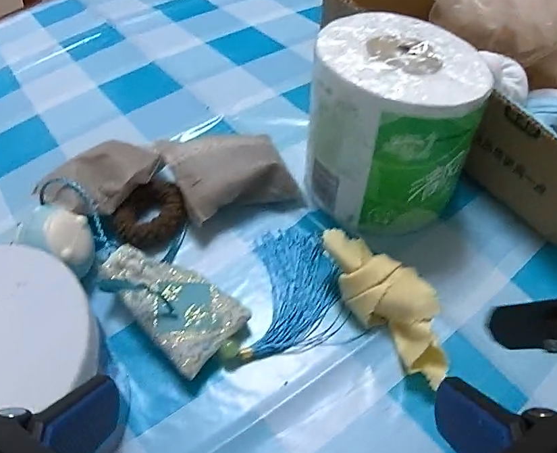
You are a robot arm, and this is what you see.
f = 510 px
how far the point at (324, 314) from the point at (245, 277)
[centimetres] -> 4.8 centimetres.
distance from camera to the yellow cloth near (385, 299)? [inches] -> 9.7 inches.
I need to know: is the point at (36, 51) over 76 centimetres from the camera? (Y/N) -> N.
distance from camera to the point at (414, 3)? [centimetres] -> 42.6 centimetres.
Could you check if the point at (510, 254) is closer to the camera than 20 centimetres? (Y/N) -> N.
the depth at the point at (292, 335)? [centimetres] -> 25.4 centimetres.
